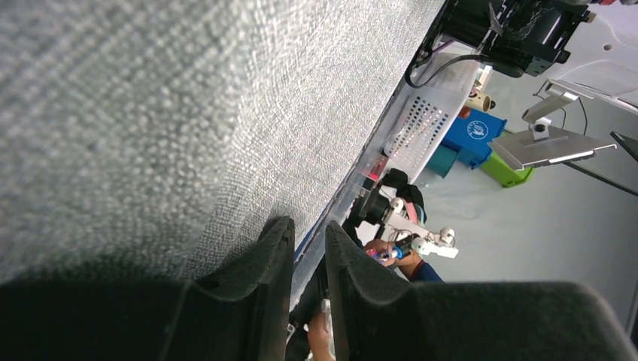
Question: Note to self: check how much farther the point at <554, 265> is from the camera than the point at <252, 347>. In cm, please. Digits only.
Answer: 235.9

